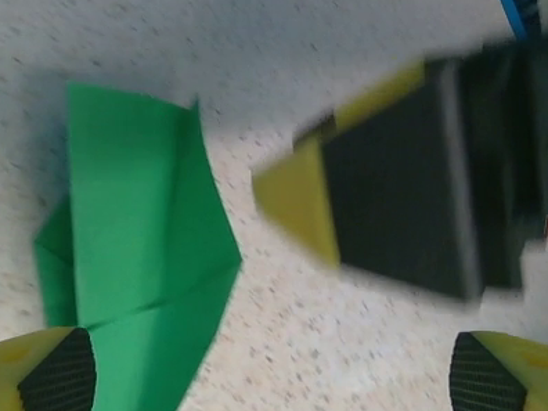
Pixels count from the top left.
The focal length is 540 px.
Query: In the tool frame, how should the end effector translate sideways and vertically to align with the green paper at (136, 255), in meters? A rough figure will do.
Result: To line the gripper up with the green paper at (136, 255) in its own frame, it should move 0.06 meters to the left and 0.07 meters down.
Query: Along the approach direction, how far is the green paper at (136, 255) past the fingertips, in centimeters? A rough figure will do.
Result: Along the tool axis, the green paper at (136, 255) sits beyond the tool tip by 13 centimeters.
